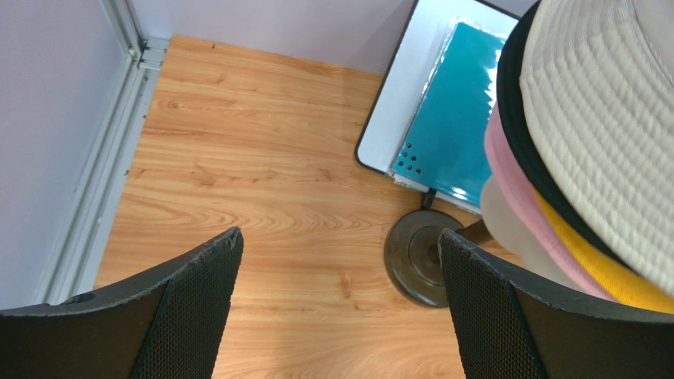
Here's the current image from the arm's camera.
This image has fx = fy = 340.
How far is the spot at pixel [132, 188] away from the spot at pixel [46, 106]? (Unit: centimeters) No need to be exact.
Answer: 14cm.
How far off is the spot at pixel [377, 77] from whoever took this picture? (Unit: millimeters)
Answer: 675mm.
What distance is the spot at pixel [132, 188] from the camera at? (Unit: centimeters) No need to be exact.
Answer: 48cm.
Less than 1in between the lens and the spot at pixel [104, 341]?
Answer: No.
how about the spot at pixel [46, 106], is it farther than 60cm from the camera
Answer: No.
